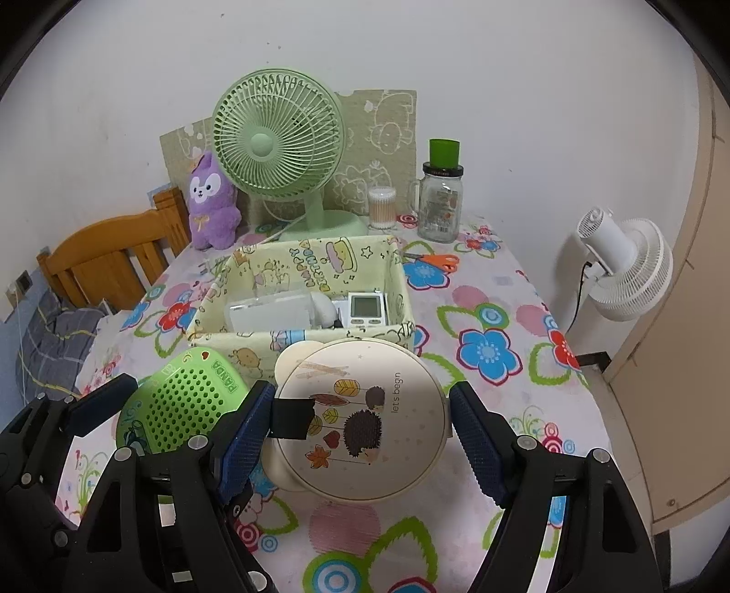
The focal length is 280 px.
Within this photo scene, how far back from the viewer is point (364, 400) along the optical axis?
4.41 inches

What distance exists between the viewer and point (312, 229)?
1.678 feet

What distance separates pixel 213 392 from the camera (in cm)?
12.1

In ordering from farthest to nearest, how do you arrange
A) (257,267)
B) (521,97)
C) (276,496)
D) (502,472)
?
(521,97) > (257,267) > (276,496) > (502,472)

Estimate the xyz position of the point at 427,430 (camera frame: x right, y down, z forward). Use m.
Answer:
(0.026, 0.047, 0.104)

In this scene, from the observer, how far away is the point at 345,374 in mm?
119

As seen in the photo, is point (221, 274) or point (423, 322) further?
point (423, 322)

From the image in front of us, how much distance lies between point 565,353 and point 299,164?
432mm

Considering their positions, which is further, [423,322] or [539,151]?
[539,151]

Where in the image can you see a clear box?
[269,312]

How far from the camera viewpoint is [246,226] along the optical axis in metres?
0.61

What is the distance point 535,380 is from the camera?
0.27 m

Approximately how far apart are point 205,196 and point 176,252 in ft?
0.76

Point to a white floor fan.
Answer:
(625, 269)

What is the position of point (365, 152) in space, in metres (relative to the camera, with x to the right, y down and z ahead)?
(0.005, -0.336, 0.521)

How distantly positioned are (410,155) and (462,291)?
33.3cm

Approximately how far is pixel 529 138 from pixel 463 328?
19.81 inches

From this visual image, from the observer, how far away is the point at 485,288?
1.279ft

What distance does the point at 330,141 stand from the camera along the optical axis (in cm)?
32.8
